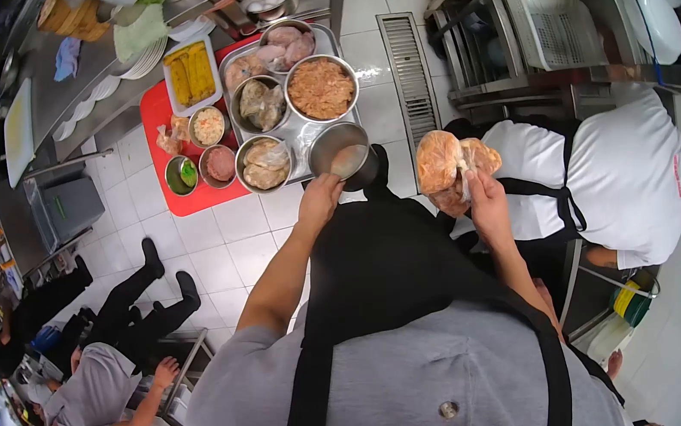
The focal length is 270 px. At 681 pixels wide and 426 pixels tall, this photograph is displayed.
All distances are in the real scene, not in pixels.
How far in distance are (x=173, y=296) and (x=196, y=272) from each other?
302mm

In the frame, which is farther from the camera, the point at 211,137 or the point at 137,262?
the point at 137,262

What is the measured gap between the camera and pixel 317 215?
1.823 feet

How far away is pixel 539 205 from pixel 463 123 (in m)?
0.849

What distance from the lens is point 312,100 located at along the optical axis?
578 millimetres

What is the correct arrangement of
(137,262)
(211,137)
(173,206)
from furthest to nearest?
(137,262)
(173,206)
(211,137)

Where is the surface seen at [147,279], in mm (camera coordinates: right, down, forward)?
(-1353, 452, 1442)

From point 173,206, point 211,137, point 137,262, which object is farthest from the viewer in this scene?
point 137,262

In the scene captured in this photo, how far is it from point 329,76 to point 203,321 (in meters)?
1.714

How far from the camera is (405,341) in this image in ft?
0.595

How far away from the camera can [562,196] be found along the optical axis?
1.318 ft

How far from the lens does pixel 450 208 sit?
0.462m

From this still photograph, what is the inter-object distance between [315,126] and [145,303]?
189.0 cm

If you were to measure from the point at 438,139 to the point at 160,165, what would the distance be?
86.3 centimetres

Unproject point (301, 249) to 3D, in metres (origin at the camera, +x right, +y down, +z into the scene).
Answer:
(-0.075, 0.070, 0.506)

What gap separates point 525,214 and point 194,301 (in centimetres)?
179.9

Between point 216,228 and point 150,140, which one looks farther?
point 216,228

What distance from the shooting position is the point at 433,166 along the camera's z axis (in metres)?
0.414

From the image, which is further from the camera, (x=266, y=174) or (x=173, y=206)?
(x=173, y=206)

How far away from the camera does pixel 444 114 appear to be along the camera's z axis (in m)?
1.246

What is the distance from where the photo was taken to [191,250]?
1.443 metres

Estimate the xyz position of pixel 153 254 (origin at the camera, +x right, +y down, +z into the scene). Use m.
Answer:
(-1.250, 0.270, 1.423)

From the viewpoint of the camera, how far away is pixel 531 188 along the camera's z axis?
0.450 m
